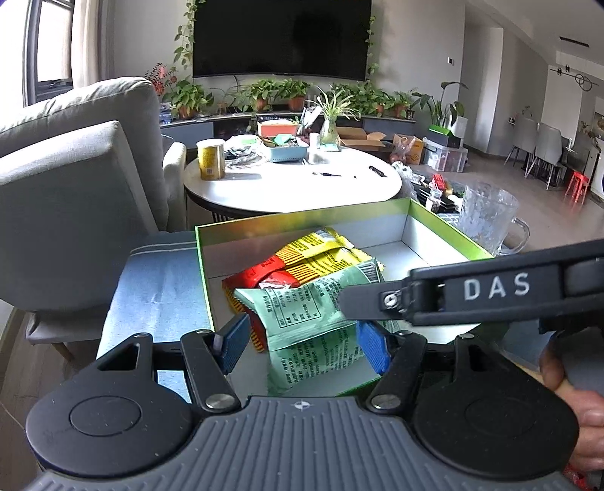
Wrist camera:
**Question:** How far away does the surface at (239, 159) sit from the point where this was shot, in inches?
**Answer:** Estimated at 35.8 in.

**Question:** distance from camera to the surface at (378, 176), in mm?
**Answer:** Looks like 883 mm.

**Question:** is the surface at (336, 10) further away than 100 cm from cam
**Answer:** yes

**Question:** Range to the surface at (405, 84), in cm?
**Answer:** Around 241.9 cm.

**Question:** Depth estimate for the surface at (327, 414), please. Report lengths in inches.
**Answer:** I'd say 2.2 in.

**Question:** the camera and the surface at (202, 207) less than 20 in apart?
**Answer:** no

